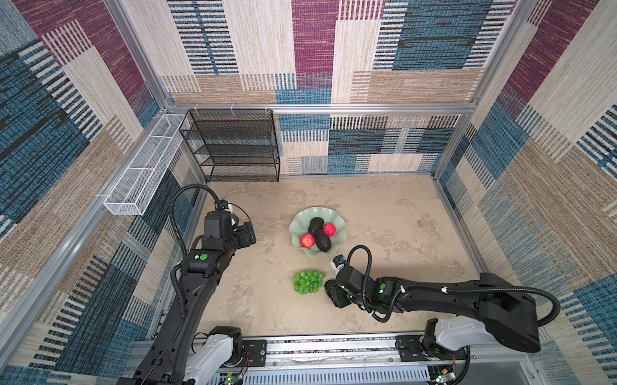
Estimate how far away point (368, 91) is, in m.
0.94
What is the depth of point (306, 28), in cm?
76.2
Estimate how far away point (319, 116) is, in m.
1.03
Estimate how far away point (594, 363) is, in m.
0.59
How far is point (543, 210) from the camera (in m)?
0.69
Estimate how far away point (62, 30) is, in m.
0.56
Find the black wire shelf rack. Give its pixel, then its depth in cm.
(240, 144), 112.3 cm
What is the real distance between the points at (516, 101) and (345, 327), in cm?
91.0
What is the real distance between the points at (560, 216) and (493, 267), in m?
0.33
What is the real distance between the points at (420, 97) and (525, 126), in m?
0.36
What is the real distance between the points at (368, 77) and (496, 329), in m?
0.83
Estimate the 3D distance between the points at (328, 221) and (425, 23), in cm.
74.9
